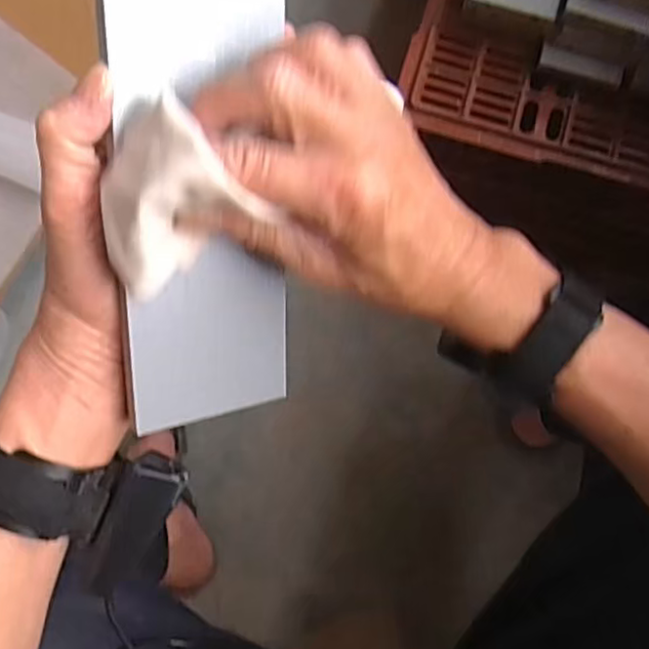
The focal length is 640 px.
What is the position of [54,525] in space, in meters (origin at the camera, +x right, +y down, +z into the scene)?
(-0.124, 0.092, 0.301)

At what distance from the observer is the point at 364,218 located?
0.256m

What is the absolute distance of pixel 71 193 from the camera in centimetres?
26.6

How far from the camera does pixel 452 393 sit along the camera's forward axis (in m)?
0.815

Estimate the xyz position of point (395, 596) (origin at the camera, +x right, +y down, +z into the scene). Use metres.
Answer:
(0.085, 0.320, 0.771)

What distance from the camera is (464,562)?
0.769m

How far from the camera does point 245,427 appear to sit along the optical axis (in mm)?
816

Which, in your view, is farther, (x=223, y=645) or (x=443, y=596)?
(x=443, y=596)

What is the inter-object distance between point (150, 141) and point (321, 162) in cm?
6.6

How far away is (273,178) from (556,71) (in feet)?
1.627

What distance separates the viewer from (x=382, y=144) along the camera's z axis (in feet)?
0.855

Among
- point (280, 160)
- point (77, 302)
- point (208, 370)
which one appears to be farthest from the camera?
point (208, 370)

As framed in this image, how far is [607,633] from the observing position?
37.7 cm

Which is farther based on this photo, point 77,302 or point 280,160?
point 77,302

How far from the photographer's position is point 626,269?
2.342 ft

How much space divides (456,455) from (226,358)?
1.772 ft

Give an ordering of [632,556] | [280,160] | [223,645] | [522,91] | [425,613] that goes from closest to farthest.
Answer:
1. [280,160]
2. [632,556]
3. [223,645]
4. [522,91]
5. [425,613]

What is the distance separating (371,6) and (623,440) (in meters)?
0.807

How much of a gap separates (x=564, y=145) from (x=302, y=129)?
1.509 ft

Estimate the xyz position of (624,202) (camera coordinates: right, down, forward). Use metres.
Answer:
(0.318, -0.130, 0.673)

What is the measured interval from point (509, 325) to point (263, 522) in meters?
0.587

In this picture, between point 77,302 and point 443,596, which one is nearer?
point 77,302

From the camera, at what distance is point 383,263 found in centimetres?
27.6
